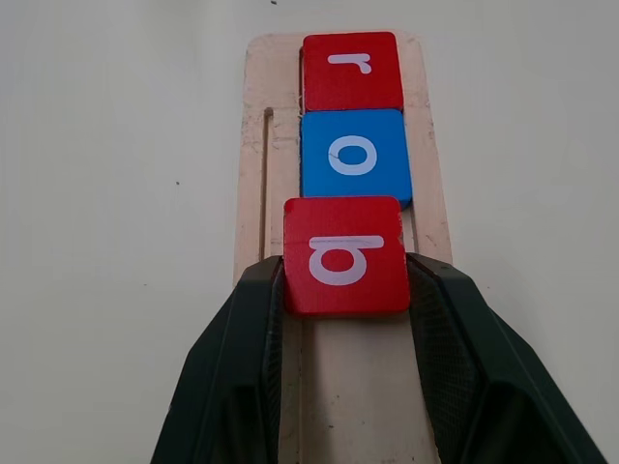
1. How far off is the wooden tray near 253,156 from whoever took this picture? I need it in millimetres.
120 millimetres.
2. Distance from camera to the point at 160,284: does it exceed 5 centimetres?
Yes.
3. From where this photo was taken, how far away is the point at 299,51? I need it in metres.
0.131 metres.
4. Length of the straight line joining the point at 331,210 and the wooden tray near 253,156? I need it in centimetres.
3.6 centimetres.
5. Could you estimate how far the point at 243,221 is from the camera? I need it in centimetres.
11.4 centimetres.
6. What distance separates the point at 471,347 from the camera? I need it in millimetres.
64 millimetres.
